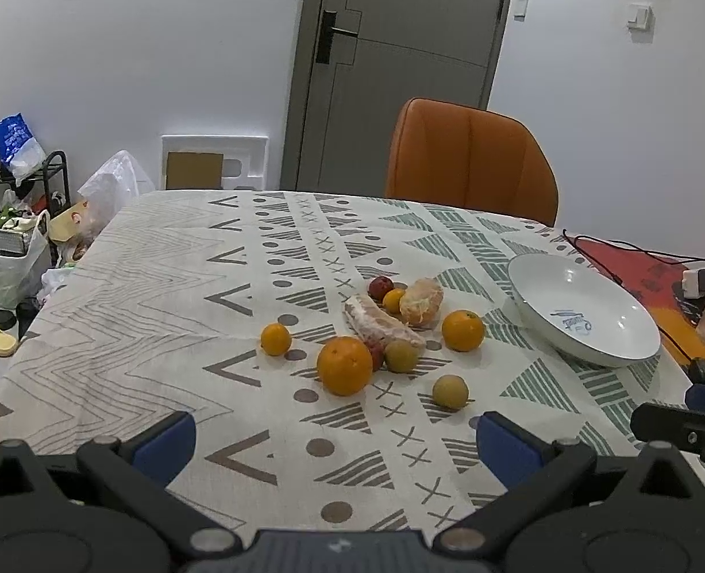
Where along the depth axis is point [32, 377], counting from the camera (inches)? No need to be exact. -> 10
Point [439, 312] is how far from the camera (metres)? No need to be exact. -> 0.43
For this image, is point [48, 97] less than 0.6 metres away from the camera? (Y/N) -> N
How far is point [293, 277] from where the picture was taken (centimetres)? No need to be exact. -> 43
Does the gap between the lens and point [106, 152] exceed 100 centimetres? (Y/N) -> Y
